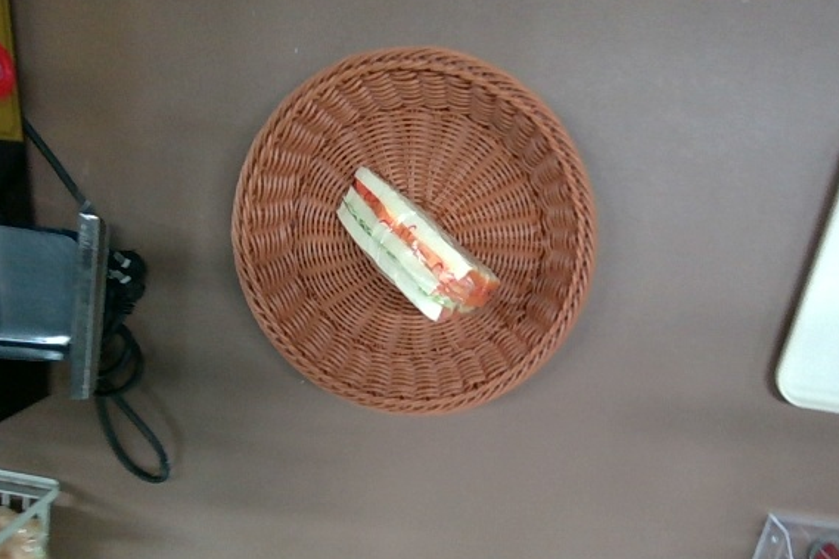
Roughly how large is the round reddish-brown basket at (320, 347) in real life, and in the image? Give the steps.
Physical size ≈ 28.8 cm
Edges: (414, 49), (414, 412)
Size in the image = 412 - 49 = 363 px
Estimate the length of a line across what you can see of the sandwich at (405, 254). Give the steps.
Physical size ≈ 5.3 cm
Edges: (386, 276), (434, 222)
Size in the image = √((434 - 386)² + (276 - 222)²) = 72 px
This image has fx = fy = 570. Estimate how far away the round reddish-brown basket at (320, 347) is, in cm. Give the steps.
Depth = focal length × physical size / size in the image = 570 × 28.8 / 363 = 45.2 cm
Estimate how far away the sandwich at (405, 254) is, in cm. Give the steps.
Depth = focal length × physical size / size in the image = 570 × 5.3 / 72 = 42.0 cm
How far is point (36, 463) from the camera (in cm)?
57.5
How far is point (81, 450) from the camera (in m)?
0.571
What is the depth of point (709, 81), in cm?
48.0
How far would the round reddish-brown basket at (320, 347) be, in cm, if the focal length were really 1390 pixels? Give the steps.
Depth = focal length × physical size / size in the image = 1390 × 28.8 / 363 = 110.3 cm
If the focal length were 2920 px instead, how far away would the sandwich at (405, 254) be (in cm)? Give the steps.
Depth = focal length × physical size / size in the image = 2920 × 5.3 / 72 = 214.9 cm
